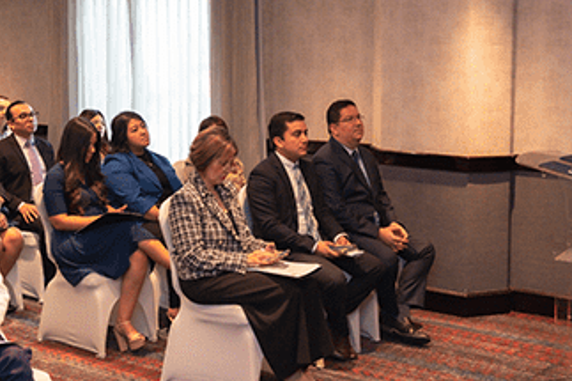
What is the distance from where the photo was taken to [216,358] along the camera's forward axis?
13.7ft

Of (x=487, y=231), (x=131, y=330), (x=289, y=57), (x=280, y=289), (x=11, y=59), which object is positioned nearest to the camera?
(x=280, y=289)

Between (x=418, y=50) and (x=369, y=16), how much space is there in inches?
40.8

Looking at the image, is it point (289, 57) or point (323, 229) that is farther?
point (289, 57)

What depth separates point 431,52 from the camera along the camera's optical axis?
18.8 feet

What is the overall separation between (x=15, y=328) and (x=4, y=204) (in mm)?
973

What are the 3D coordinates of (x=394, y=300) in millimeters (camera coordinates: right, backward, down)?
(672, -5127, 677)

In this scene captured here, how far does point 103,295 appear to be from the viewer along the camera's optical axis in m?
4.80

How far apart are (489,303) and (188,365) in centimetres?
249

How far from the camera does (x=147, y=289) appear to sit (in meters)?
5.10

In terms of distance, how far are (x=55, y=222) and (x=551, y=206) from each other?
2.79 m

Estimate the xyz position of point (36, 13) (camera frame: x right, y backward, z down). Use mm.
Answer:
(-2786, -9197, -1983)

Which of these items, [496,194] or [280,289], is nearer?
[280,289]

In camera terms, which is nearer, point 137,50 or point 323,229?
point 323,229

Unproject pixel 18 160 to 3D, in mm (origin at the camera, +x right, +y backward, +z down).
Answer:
(-1917, -5973, -221)

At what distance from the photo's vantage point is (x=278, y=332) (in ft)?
13.3

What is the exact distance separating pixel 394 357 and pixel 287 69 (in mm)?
3250

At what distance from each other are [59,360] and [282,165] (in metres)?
1.68

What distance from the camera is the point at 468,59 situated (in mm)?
5636

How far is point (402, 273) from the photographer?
17.2ft

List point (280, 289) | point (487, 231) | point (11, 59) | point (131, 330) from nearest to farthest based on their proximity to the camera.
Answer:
point (280, 289), point (131, 330), point (487, 231), point (11, 59)

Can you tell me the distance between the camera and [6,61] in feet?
31.3

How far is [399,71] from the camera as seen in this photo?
233 inches
